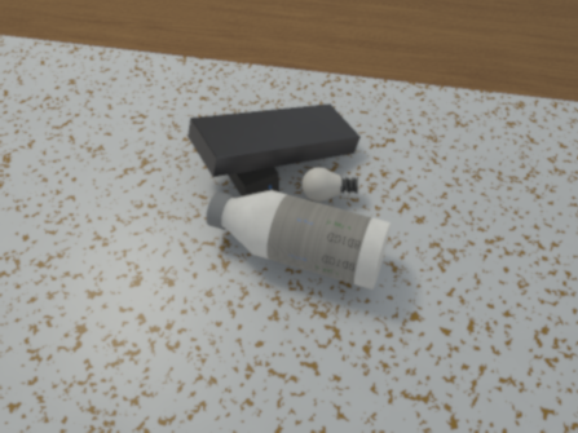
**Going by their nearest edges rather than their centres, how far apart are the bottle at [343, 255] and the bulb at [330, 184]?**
2.4cm

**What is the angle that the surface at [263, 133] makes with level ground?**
16°

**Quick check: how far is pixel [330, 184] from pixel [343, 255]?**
9.3cm

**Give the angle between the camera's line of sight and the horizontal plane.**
52°

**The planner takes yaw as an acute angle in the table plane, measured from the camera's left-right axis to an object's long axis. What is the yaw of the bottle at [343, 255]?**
21°

